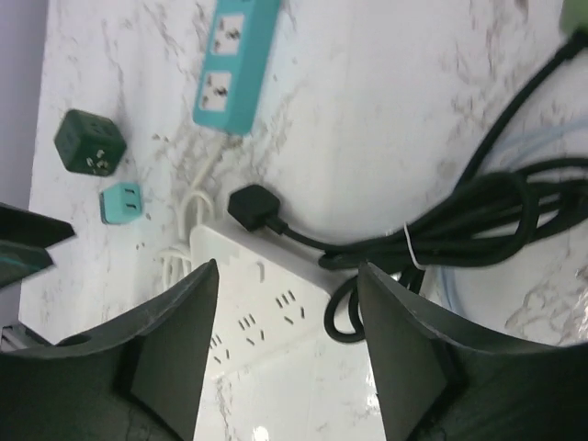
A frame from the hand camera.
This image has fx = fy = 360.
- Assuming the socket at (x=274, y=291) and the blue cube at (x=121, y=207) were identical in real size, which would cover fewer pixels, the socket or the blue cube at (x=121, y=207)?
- the blue cube
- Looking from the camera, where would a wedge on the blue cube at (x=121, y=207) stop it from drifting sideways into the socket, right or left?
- right
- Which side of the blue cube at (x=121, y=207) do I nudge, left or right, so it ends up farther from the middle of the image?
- right
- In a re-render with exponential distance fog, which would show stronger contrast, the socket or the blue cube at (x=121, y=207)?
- the socket
